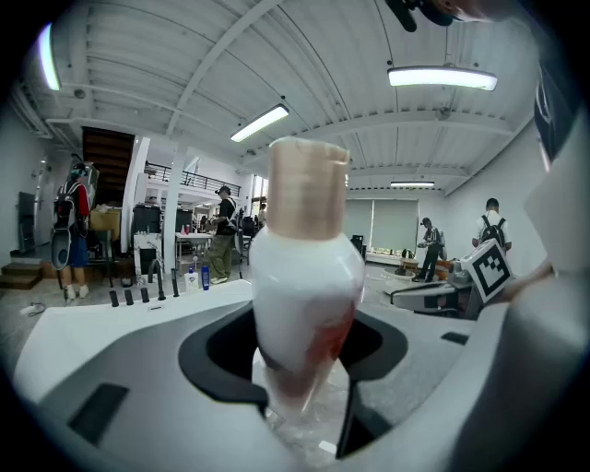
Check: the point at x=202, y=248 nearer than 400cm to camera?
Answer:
Yes
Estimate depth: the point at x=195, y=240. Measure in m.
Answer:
2.511m
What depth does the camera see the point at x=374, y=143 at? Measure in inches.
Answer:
87.9in
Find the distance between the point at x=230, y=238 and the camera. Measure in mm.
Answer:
2308mm
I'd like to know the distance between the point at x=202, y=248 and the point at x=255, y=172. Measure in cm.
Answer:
258.9cm
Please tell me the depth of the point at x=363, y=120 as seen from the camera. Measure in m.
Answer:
1.622m
